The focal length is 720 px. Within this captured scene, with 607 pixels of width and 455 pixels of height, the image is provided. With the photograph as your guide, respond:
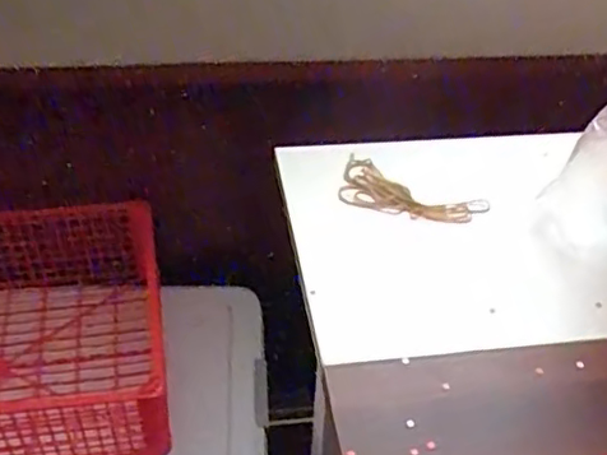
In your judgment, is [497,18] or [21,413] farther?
[497,18]

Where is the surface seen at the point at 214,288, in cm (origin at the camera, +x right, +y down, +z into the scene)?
(-13.8, 9.7, 112.8)

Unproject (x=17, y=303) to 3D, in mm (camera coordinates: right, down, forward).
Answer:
(-421, 114, 1075)

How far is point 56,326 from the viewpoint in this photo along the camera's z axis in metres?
1.060

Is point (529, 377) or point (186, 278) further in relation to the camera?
point (186, 278)

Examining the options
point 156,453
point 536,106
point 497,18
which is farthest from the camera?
point 497,18

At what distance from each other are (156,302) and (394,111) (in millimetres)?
449

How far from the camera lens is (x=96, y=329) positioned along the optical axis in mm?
1055

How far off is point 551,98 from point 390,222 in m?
0.465

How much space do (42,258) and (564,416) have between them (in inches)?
32.37

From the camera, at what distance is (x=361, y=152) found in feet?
2.364

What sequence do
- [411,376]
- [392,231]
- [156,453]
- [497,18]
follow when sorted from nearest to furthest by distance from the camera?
[411,376]
[392,231]
[156,453]
[497,18]

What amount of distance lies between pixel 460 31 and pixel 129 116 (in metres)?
0.517

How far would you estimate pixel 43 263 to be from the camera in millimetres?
1080

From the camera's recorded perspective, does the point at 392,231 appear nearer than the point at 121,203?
Yes

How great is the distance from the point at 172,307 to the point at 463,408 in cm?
69.9

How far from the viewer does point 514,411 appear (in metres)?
0.477

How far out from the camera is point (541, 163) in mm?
745

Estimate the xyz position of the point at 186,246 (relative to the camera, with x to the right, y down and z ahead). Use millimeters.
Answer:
(-171, 30, 1070)

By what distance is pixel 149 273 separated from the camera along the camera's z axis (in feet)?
3.605

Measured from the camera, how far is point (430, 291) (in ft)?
2.148

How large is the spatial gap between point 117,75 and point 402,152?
0.355 m

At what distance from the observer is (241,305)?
1136 mm
